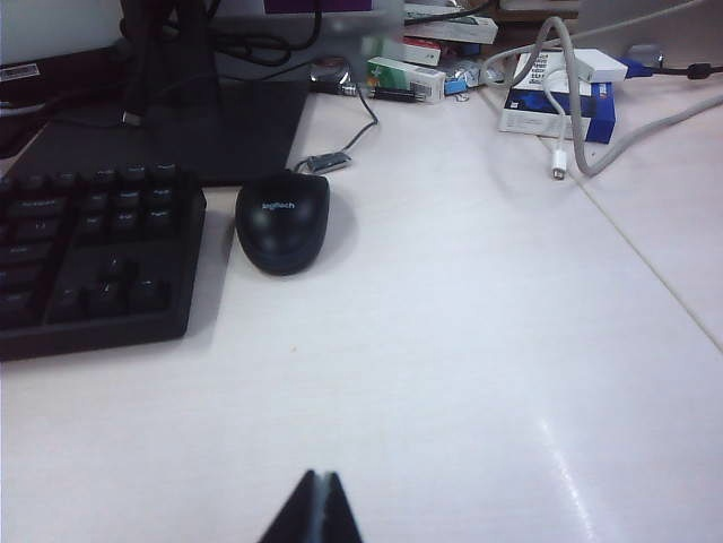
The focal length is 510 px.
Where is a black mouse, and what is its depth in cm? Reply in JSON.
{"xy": [282, 221], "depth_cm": 31.7}
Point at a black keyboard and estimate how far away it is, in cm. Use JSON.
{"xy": [86, 253], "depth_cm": 29.8}
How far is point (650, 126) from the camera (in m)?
0.47
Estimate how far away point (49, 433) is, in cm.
23.7
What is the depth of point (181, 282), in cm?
28.4
